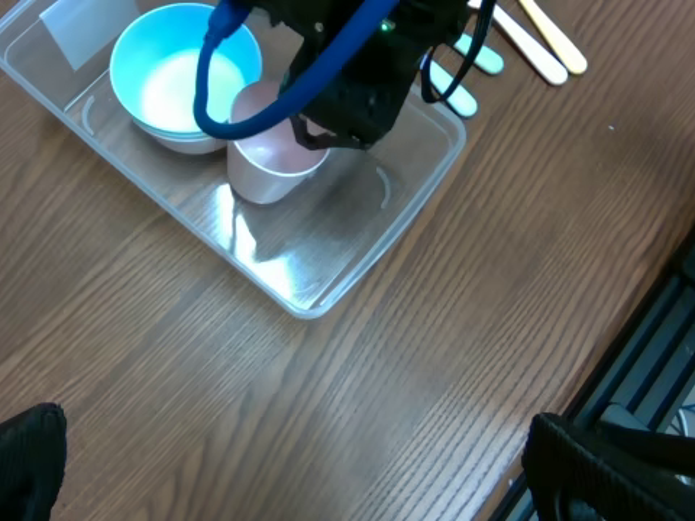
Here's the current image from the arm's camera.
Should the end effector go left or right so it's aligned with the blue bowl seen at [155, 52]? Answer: left
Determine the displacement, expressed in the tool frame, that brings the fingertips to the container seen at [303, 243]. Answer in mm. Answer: right by 6 millimetres, then down by 94 millimetres, then forward by 303 millimetres
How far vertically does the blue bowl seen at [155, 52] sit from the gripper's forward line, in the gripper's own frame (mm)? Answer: up by 56 millimetres
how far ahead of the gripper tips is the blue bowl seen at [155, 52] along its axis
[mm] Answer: 374 millimetres
